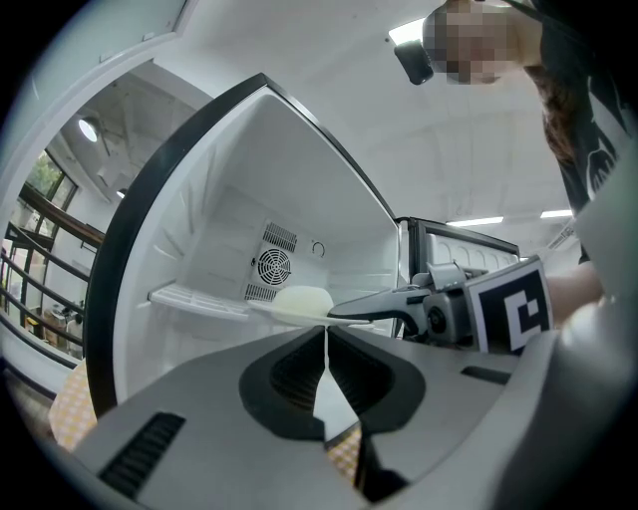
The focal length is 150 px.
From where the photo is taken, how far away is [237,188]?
281mm

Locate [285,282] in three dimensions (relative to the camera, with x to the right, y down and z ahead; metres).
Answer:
(-0.084, 0.065, 0.347)

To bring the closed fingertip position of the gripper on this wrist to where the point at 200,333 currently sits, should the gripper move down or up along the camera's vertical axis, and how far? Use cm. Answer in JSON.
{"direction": "down", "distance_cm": 8.9}

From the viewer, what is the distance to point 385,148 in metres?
2.214

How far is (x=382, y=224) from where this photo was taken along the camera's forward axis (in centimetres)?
33.4

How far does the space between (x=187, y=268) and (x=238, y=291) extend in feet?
0.340

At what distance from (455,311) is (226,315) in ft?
0.566

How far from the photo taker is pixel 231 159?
200 mm

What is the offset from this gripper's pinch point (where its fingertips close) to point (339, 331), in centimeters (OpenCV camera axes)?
(0.4, -0.2, -1.7)

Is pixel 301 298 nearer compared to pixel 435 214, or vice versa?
pixel 301 298

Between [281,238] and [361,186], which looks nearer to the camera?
[361,186]

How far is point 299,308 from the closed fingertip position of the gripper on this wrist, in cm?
6.5

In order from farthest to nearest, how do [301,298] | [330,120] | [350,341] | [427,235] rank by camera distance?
[330,120], [427,235], [301,298], [350,341]

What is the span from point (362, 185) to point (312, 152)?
10.1cm

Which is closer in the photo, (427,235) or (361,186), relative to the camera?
(361,186)

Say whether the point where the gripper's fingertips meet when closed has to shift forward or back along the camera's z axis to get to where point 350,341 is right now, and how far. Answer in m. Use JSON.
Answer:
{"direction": "back", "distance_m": 0.031}

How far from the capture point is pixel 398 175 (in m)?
2.641

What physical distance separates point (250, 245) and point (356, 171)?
0.810 feet

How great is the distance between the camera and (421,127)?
5.589 feet

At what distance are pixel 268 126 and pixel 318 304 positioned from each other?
23.8cm

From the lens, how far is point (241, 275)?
11.01 inches

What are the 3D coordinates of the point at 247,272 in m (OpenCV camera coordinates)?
(-0.150, 0.036, 0.288)

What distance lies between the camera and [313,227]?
399 mm

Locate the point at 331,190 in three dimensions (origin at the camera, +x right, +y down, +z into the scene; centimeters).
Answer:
(1.9, -11.8, 26.4)

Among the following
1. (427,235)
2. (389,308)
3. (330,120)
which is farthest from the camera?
(330,120)

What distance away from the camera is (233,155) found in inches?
7.61
